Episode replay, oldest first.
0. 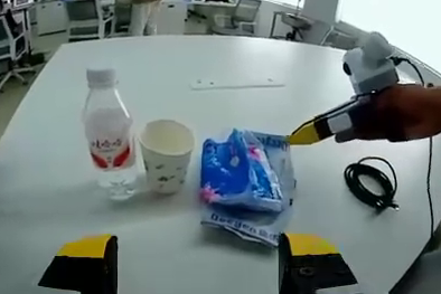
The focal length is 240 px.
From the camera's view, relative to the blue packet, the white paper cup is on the left.
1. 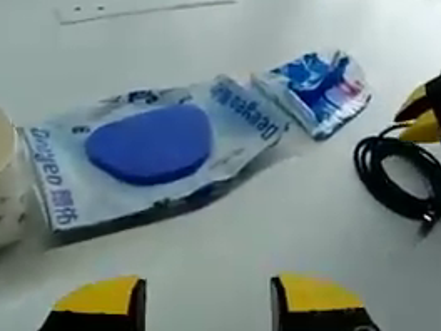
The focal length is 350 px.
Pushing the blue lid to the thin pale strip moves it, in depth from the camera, farther
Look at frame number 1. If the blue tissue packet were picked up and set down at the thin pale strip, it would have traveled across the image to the left.
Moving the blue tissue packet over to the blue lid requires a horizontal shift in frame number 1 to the left.
